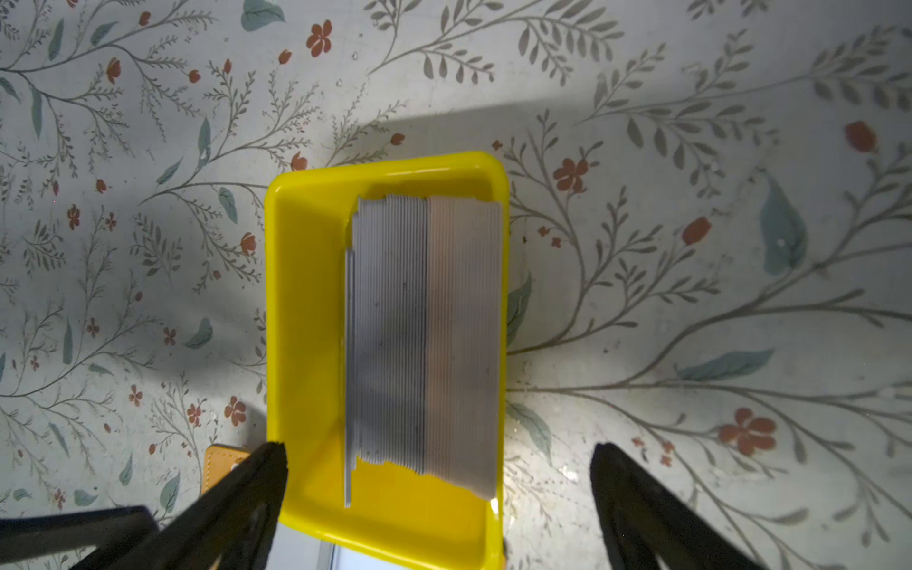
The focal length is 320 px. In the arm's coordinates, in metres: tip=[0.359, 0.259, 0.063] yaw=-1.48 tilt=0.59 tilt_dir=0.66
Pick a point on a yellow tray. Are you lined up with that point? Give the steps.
Yellow tray: pixel (416, 521)
Where the gripper would land: (444, 450)
Gap right in the picture: about -0.017 m
Gap up in the picture: about -0.035 m
Picture right, in the arm's axes = (cos(yaw), sin(yaw)) = (cos(-1.48), sin(-1.48)) = (0.091, -0.996)
Picture up, in the arm's axes = (-sin(yaw), cos(yaw)) = (0.996, 0.091)
Move = gap right * picture right + gap up * picture up = -0.017 * (0.091, -0.996) + (-0.035) * (0.996, 0.091) = (-0.036, 0.014) m
Goal = tip + move = (0.359, 0.259) + (-0.036, 0.014) = (0.323, 0.273) m
Length of the move = sqrt((-0.036)^2 + 0.014^2) = 0.039 m
Lined up (within 0.02 m)? 0.039 >= 0.02, so no
